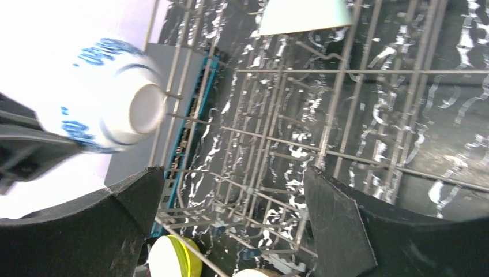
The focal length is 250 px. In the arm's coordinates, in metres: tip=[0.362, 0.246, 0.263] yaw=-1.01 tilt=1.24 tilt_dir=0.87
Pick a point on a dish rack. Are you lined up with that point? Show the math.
Dish rack: pixel (240, 195)
Going straight down, the gripper lands at: (360, 187)
Error right in the picture ≈ -0.208 m
Error up in the picture ≈ -0.004 m
Picture right, in the arm's axes = (cos(yaw), sin(yaw)) = (cos(-1.01), sin(-1.01)) = (0.532, -0.847)
Picture up, in the arm's axes = (-sin(yaw), cos(yaw)) = (0.847, 0.532)
Move = error right × picture right + error up × picture up = -0.208 × (0.532, -0.847) + (-0.004) × (0.847, 0.532) = (-0.114, 0.174) m
Goal = tip + move = (0.362, 0.246) + (-0.114, 0.174) = (0.248, 0.420) m
Length of the move = √((-0.114)² + 0.174²) = 0.208 m
Lined up (within 0.02 m)? 0.208 ≥ 0.02, so no
